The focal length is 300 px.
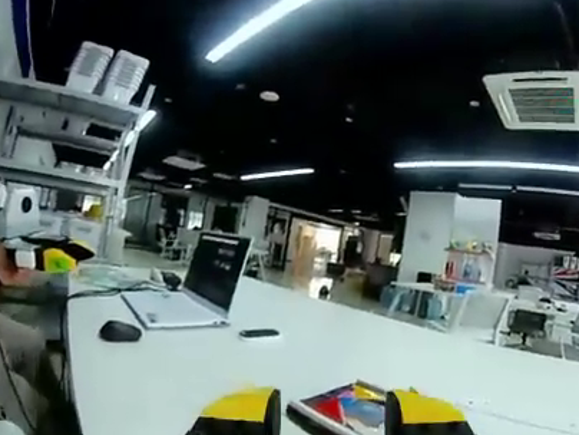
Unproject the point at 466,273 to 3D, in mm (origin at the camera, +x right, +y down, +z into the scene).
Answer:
(2261, 685, 3370)

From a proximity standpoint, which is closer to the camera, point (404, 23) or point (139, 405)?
point (139, 405)

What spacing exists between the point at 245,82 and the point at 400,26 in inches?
73.96

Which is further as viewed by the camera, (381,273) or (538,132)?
(381,273)

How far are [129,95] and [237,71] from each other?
1295 mm

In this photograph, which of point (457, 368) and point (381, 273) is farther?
point (381, 273)

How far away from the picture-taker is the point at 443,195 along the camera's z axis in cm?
505.1

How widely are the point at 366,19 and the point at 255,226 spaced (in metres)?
3.98

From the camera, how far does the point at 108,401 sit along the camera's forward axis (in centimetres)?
31.9

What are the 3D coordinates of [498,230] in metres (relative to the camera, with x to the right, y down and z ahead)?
(2.713, 0.107, 3.300)

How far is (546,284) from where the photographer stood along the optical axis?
326.0cm

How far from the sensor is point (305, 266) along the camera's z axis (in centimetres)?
520.3

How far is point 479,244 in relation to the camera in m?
3.38

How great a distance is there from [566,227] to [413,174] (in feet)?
9.31

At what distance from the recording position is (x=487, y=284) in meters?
3.18

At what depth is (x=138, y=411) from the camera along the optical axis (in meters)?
0.32

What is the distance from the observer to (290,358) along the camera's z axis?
628mm
